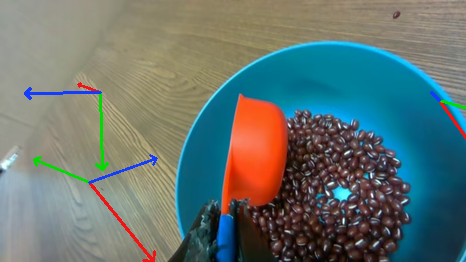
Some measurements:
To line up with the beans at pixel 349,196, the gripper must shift right.
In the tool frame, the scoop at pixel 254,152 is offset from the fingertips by 0.011 metres to the right, 0.015 metres up and 0.026 metres forward.
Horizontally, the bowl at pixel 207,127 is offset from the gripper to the left.
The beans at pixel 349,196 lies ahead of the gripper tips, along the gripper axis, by 0.059 metres.
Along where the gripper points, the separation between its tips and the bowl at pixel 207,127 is 0.110 metres.
